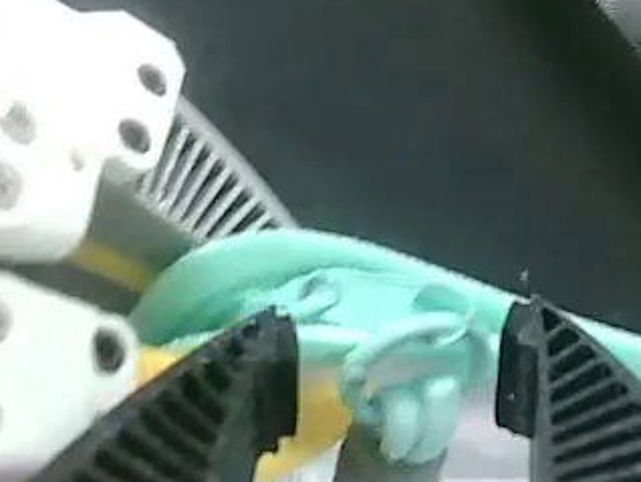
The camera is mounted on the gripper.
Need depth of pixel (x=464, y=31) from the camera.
Looks like 20.4 in.

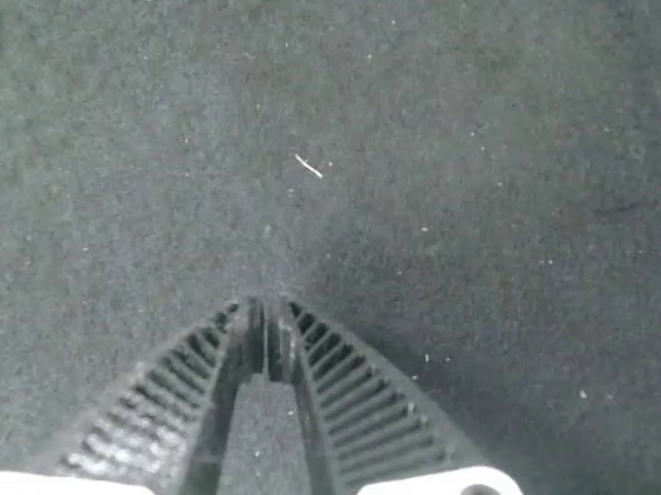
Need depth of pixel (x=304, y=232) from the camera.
Looks like 5.6 in.

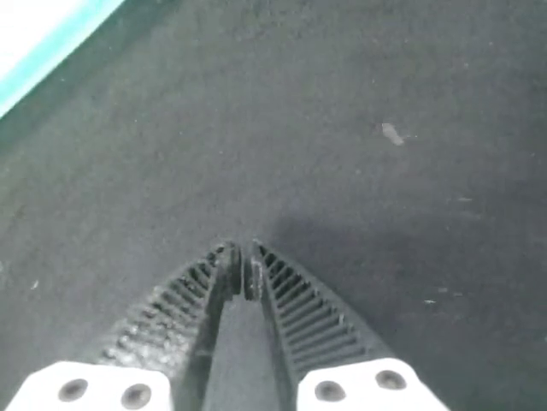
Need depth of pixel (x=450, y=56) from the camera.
Looks like 5.2 in.

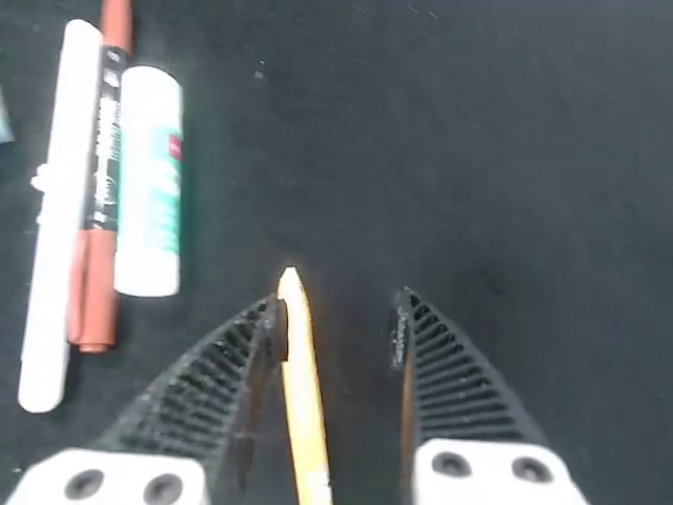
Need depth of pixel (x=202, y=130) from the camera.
Looks like 7.7 in.

